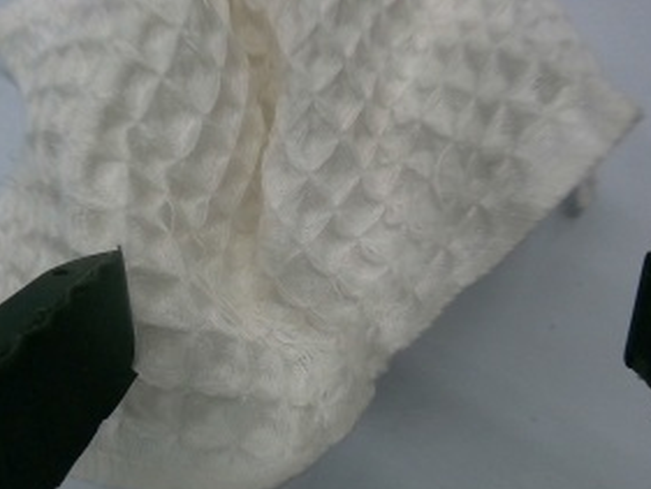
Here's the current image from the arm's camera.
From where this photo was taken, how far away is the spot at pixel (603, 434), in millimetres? 149
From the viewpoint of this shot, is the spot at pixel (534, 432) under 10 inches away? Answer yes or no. yes
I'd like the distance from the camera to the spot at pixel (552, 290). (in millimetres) 159
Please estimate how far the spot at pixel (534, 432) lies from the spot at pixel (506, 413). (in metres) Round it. 0.01
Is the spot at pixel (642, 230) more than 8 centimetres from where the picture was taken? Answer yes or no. yes
